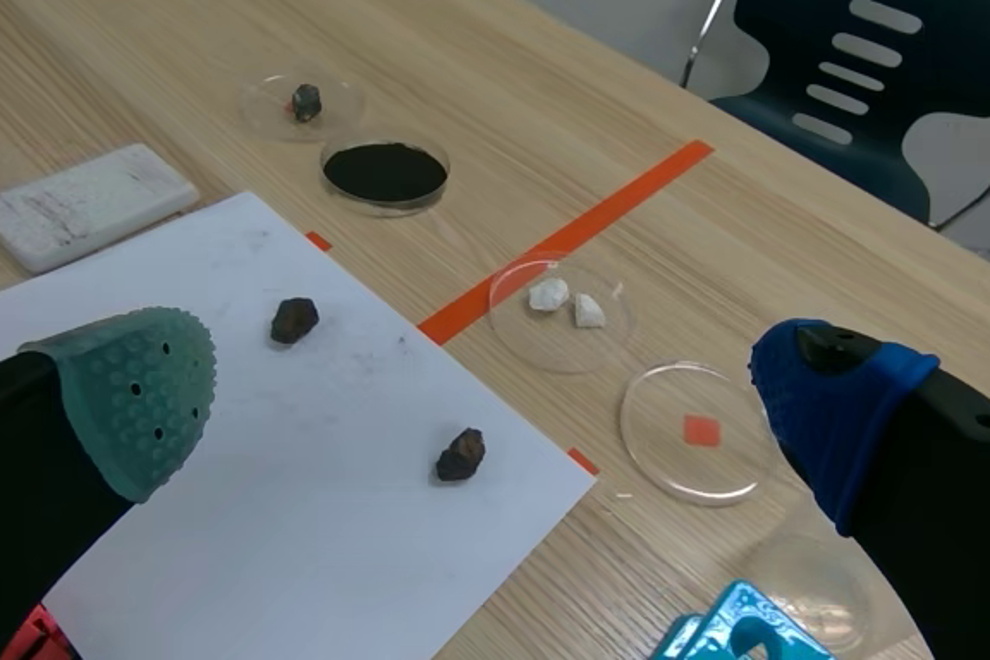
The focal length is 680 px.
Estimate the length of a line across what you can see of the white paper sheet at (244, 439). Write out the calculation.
Real size ≈ 21.4 cm
Edges: (65, 632), (377, 298)
Size in the image = sqrt((377 - 65)^2 + (632 - 298)^2) = 457 px
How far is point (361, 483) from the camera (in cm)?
32.5
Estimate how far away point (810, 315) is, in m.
0.46
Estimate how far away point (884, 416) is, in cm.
8.6
